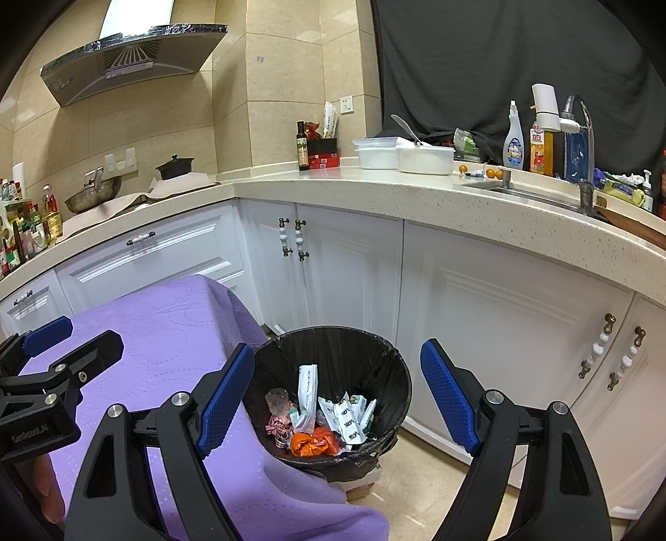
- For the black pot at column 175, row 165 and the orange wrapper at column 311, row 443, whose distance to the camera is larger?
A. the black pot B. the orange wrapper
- A
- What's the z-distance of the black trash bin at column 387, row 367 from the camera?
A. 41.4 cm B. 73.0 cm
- A
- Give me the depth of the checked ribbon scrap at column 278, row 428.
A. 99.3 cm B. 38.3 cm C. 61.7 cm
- B
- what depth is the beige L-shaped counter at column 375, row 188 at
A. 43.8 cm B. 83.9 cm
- A
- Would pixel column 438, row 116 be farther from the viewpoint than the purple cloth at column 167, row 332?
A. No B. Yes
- B
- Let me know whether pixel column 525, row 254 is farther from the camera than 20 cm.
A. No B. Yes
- B
